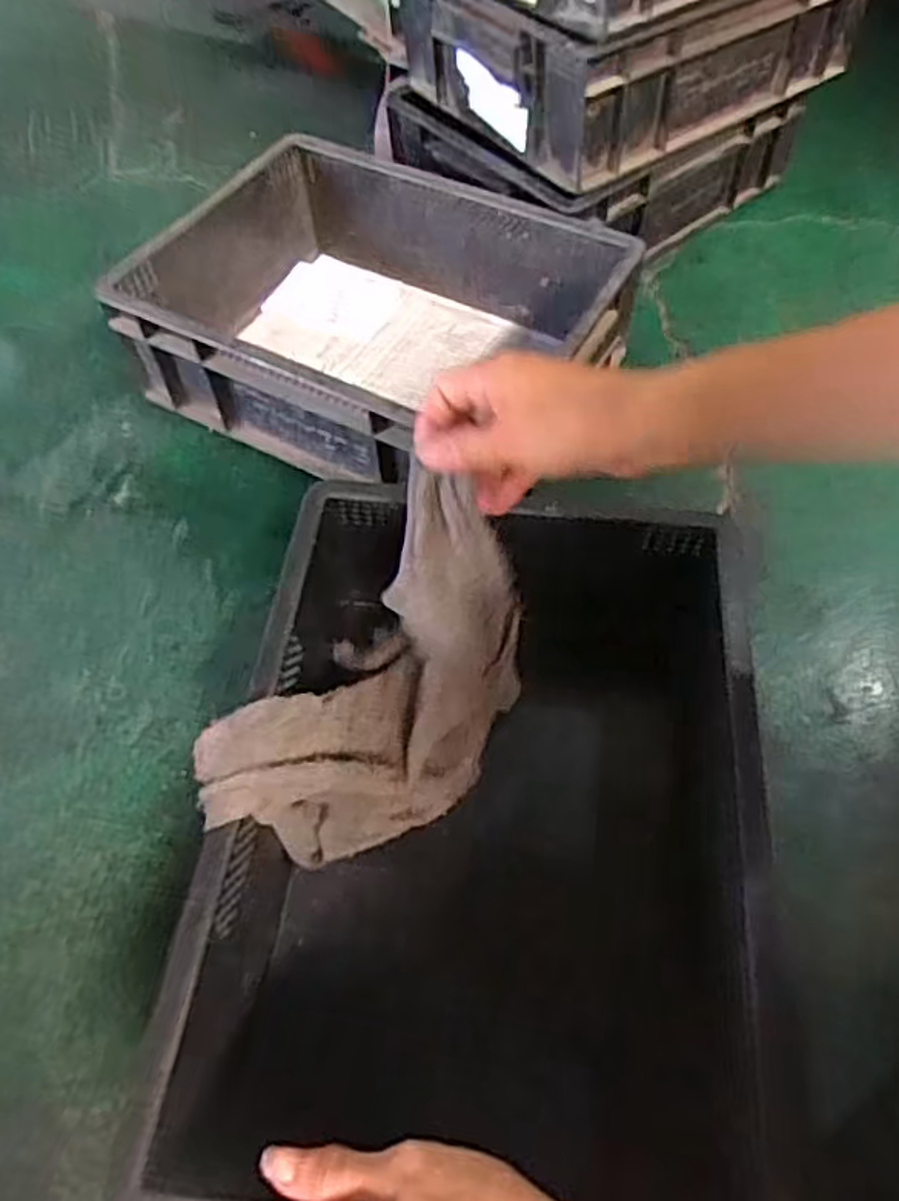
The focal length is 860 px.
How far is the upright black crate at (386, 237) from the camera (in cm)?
68.3
